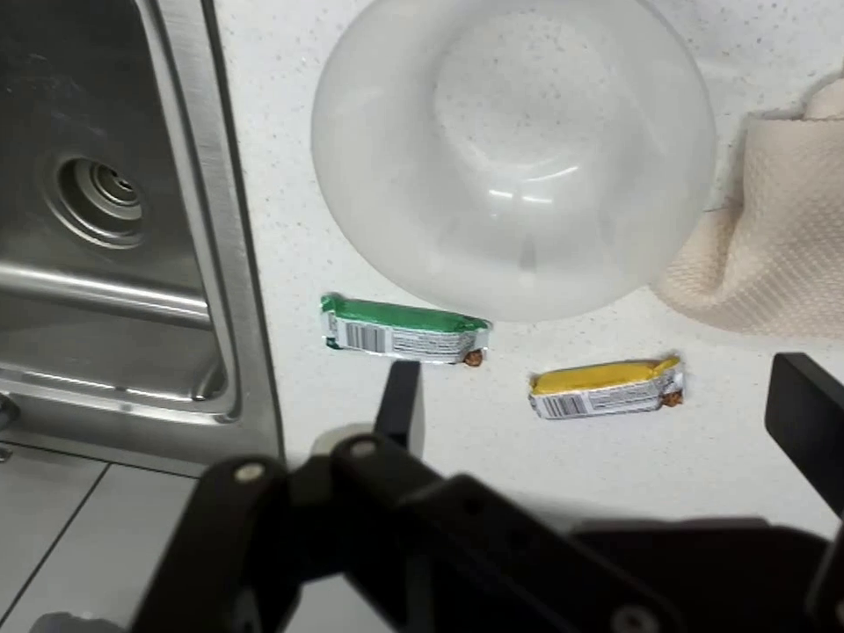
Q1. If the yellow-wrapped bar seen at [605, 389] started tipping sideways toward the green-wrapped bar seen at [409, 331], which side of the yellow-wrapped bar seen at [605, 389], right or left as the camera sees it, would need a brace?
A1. left

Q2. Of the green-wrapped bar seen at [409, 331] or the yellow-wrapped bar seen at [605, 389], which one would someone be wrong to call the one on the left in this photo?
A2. the yellow-wrapped bar

